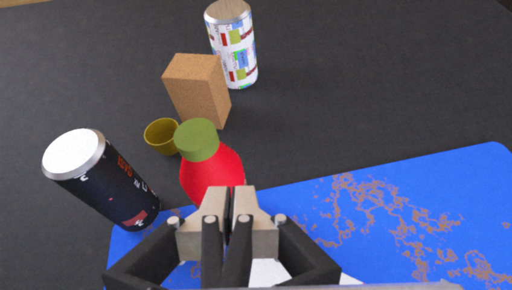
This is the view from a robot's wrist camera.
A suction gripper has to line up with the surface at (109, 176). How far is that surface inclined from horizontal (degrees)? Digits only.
90

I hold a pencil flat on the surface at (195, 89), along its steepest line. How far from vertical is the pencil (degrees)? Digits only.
0

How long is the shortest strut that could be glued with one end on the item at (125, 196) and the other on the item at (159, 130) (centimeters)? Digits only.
5.2

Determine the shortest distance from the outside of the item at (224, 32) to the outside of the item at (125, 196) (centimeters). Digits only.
20.8

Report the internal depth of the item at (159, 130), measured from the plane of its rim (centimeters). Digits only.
3.4

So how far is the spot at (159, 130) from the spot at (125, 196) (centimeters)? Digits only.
14.5

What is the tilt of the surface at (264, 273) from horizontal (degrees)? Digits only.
0

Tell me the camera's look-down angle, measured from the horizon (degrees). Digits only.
53

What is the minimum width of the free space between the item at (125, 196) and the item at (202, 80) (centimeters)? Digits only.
11.7

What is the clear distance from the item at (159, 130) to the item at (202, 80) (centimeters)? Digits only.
1.8

